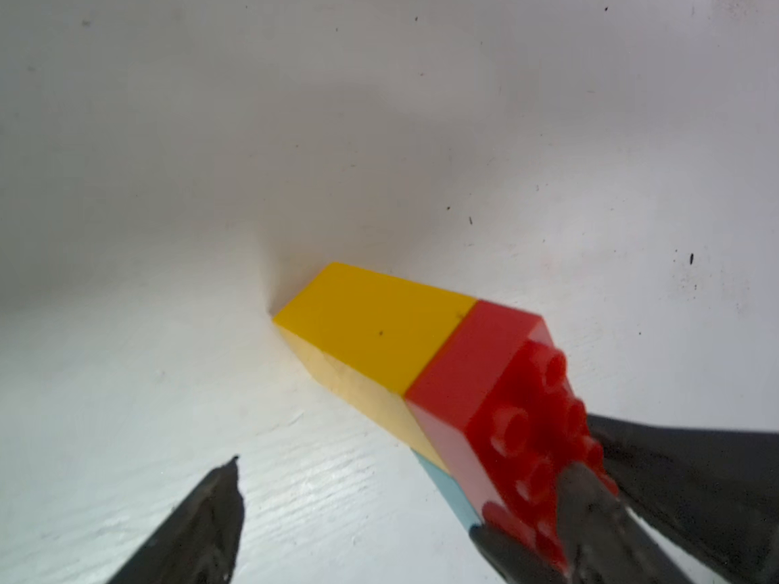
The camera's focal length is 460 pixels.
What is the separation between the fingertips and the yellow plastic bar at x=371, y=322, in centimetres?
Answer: 5.1
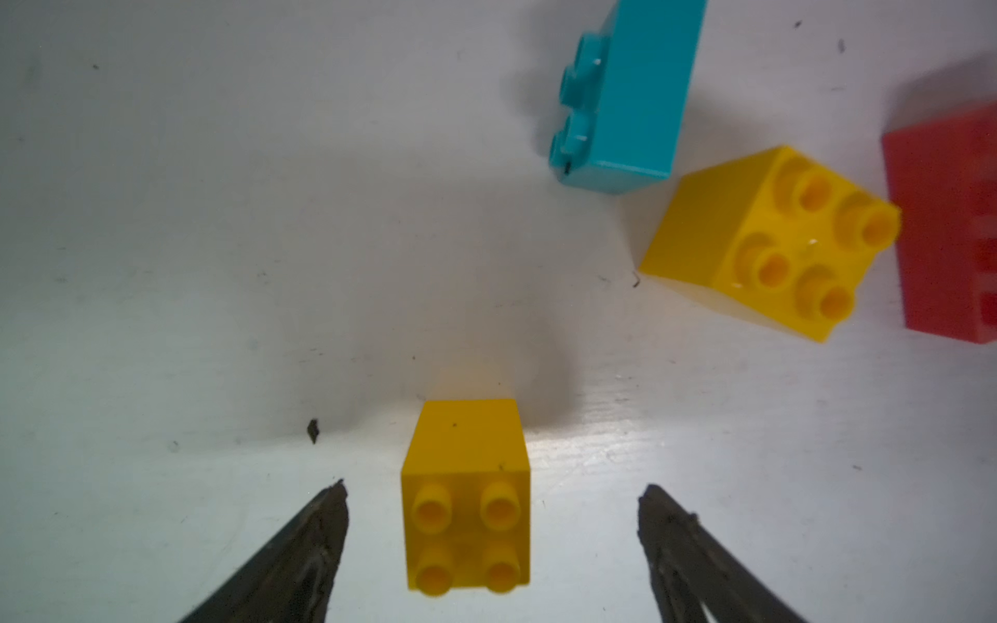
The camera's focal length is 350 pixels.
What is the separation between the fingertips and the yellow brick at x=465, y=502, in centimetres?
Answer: 1.4
